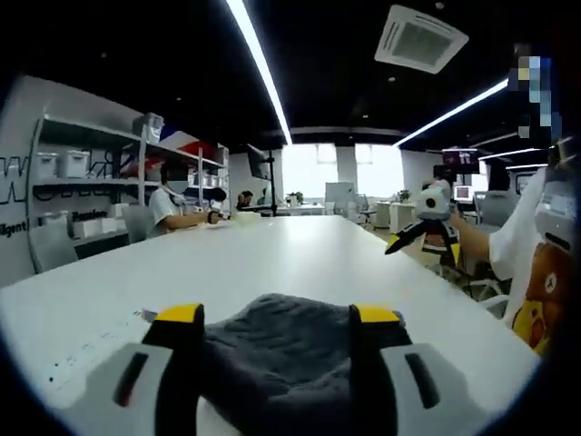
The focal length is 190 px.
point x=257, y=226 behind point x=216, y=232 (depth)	0.6 feet
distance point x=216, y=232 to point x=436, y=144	25.7 feet
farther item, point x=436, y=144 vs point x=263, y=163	Point x=436, y=144
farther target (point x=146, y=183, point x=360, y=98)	Point x=360, y=98
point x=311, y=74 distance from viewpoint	8.4 feet
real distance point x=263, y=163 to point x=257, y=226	3.8 feet
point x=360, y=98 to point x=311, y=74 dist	4.5 feet
